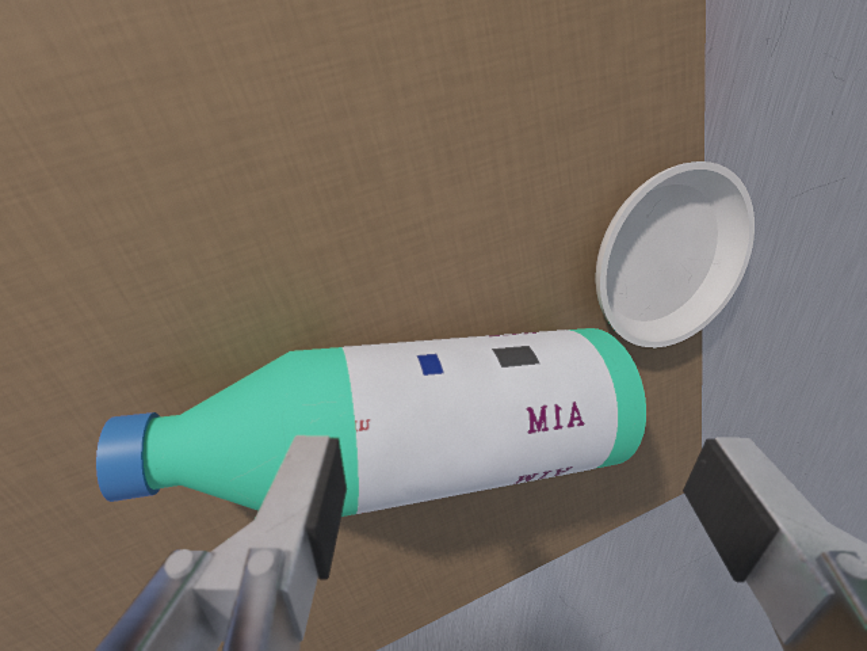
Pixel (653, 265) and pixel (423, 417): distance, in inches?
6 in
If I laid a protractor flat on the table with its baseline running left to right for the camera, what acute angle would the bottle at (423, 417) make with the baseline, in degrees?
3 deg
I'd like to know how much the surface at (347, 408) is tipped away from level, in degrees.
45 deg
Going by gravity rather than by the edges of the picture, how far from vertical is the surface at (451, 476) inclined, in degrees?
80 deg
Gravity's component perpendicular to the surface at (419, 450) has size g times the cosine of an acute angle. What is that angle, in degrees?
14 deg
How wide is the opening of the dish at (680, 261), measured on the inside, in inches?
4 in
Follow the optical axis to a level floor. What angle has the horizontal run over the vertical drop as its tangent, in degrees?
27 deg
